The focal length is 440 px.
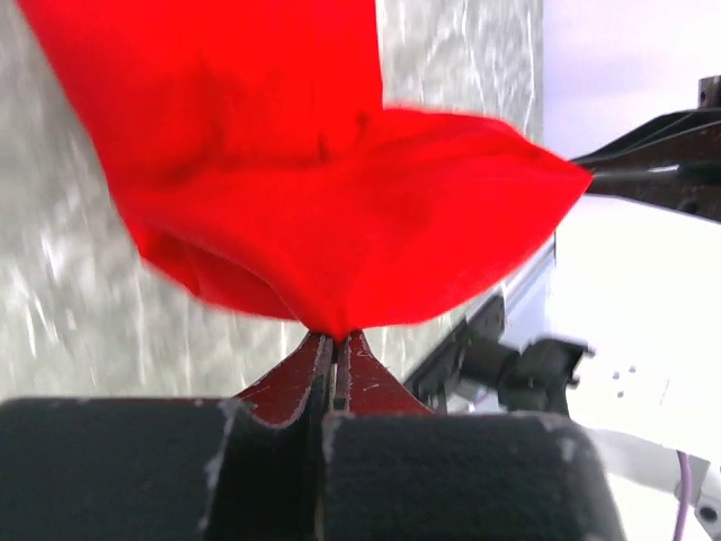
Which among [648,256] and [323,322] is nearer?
[323,322]

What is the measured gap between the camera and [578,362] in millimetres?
466

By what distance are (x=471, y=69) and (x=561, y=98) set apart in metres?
0.216

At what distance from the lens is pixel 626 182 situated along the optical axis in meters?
0.240

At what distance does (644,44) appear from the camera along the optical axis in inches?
19.79

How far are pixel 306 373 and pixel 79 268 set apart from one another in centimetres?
19.7

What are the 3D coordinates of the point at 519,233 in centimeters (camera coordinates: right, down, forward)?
(7.7, -1.9, 21.1)

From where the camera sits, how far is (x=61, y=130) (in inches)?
8.35

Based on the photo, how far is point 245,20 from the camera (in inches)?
9.92

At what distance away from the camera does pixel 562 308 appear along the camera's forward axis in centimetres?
79.5

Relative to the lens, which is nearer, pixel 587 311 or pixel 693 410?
pixel 693 410

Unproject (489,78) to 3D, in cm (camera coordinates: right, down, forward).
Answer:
(14.2, -21.2, 47.6)

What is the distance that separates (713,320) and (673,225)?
158 mm

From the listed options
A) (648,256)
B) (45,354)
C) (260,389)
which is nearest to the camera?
(260,389)

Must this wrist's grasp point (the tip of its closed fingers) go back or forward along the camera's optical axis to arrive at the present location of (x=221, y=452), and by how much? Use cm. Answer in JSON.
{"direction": "back", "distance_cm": 11.4}

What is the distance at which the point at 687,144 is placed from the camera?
21.3 cm

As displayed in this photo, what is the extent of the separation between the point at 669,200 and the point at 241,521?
0.261 metres

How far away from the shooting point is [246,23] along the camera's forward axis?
9.92 inches

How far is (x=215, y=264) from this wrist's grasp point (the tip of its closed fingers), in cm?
9.8

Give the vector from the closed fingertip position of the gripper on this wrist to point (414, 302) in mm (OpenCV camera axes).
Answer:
(27, -7, 18)

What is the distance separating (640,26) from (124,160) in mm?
565

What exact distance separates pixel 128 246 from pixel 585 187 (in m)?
0.259

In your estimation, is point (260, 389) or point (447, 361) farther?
point (447, 361)

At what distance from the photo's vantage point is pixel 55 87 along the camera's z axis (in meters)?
0.207

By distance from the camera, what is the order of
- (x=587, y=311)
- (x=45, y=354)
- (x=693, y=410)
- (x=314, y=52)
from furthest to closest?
(x=587, y=311) → (x=693, y=410) → (x=314, y=52) → (x=45, y=354)

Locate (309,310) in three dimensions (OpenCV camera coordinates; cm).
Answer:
(-1.6, 1.2, 14.2)

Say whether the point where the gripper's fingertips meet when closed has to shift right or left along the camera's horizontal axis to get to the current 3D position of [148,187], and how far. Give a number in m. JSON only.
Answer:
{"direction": "left", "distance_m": 0.105}
